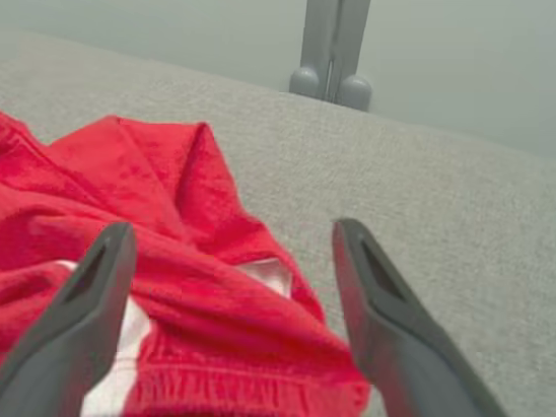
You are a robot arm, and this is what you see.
Prompt: Which lies at a shorter distance from the camera: the shorts near 2,310 or the spot at 301,263? Tell me briefly.
Response: The nearer one is the shorts near 2,310.

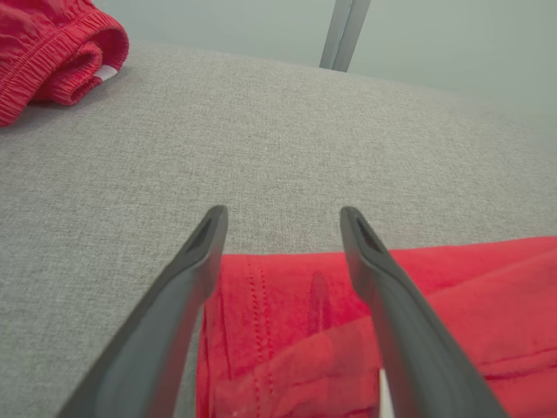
Prompt: Which lies at a shorter distance from the camera: the elastic waistband near 38,76 or the red fabric near 286,324? Tell me briefly.
Response: The nearer one is the red fabric.

